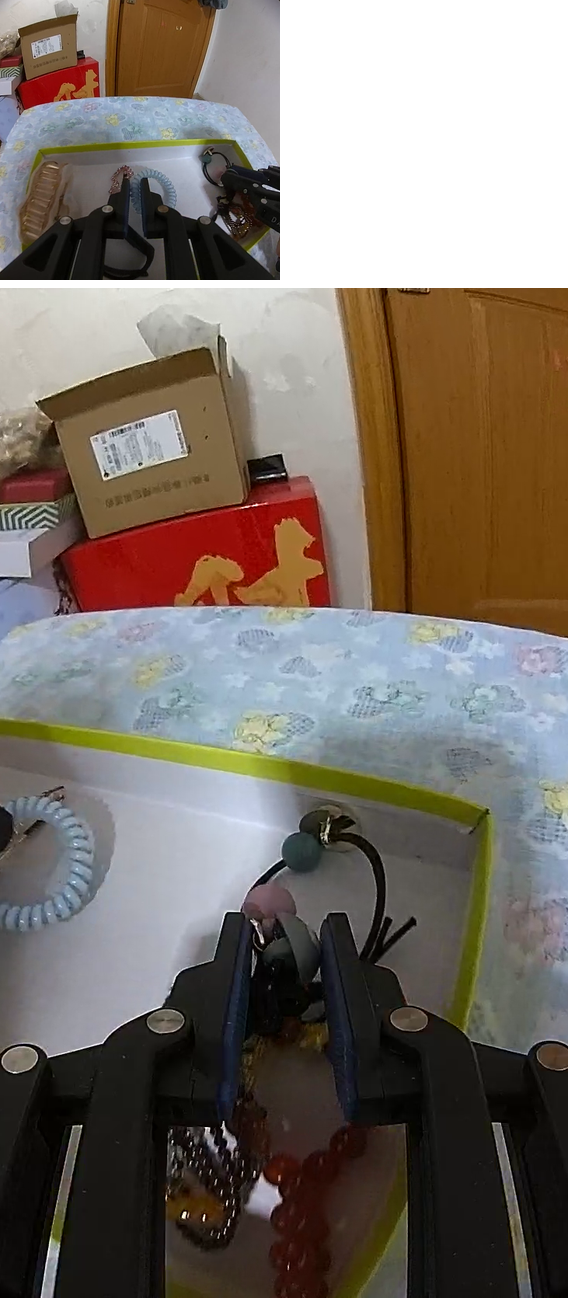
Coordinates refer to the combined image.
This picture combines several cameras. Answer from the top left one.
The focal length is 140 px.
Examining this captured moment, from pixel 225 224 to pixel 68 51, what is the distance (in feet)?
2.315

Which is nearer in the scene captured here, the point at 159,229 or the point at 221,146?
the point at 159,229

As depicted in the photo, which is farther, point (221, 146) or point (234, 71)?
point (234, 71)

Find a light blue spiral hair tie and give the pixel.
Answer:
(158, 183)

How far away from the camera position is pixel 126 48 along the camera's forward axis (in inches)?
26.25

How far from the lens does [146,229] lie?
0.065 meters

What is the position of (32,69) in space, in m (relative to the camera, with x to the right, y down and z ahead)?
(-0.442, -0.305, 0.383)

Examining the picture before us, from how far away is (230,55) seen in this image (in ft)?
2.725

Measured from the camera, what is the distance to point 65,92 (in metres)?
0.549

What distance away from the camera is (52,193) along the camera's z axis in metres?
0.086

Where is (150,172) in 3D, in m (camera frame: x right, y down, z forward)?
(0.011, 0.035, 0.145)

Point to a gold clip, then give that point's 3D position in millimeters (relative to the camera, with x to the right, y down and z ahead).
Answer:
[43,194], at (-76, 42, 83)

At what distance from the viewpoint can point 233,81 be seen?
2.997 ft

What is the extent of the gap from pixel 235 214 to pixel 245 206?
0.062ft

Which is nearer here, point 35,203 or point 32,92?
point 35,203

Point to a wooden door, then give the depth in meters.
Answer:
(158, 45), 0.743 meters

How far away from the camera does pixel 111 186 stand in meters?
0.141

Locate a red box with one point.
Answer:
(63,82)

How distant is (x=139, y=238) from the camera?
95mm

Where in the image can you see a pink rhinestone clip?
(119, 178)

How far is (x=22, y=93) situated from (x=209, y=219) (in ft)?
2.267

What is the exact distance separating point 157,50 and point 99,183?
36.07 inches
